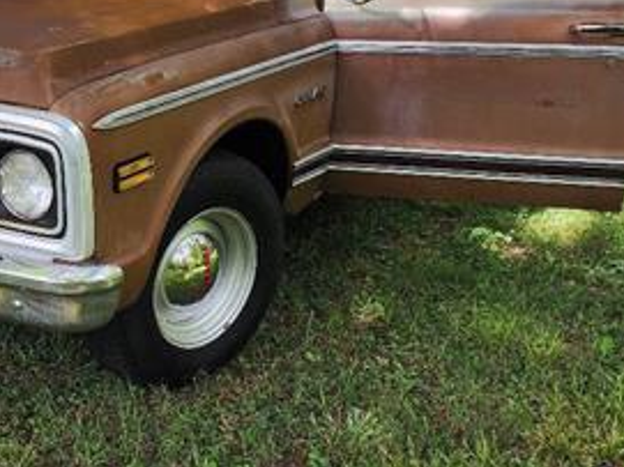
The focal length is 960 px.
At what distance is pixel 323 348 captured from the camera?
3.63m

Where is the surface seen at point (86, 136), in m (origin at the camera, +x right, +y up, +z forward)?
(-0.57, 0.24, 2.38)

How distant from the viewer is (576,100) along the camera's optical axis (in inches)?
143

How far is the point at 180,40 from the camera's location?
115 inches

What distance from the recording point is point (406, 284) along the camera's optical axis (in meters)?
4.21

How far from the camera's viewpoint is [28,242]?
8.10ft

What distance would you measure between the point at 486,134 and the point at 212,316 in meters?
1.24

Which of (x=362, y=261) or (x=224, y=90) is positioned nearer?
(x=224, y=90)

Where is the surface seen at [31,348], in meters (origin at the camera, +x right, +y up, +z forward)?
(-1.01, -0.42, 3.40)

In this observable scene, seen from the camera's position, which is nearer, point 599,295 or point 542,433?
point 542,433

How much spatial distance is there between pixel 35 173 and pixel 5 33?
0.46 metres

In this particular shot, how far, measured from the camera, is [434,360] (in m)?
3.63

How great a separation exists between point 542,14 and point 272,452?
183 cm

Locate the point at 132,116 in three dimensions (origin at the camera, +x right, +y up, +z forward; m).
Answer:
(-0.49, 0.32, 2.56)

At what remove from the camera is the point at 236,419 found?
124 inches

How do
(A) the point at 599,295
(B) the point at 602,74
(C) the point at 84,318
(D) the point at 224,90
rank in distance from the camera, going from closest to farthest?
(C) the point at 84,318 < (D) the point at 224,90 < (B) the point at 602,74 < (A) the point at 599,295

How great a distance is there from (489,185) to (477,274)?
69 centimetres

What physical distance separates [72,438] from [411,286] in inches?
68.0

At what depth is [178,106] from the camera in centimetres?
277

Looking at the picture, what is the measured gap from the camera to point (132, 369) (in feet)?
10.1

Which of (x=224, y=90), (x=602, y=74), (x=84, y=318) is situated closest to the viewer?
(x=84, y=318)

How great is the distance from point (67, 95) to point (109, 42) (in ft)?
0.93

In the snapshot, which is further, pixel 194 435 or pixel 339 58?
pixel 339 58
